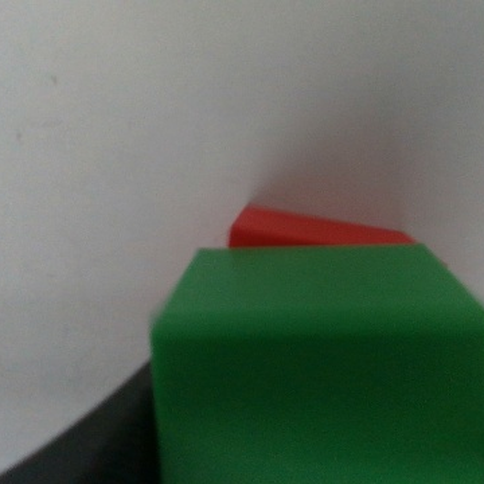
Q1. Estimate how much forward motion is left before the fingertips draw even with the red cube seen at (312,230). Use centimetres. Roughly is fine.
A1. About 6 centimetres, forward only.

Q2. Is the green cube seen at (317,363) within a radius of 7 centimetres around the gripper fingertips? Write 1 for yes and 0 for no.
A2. 1

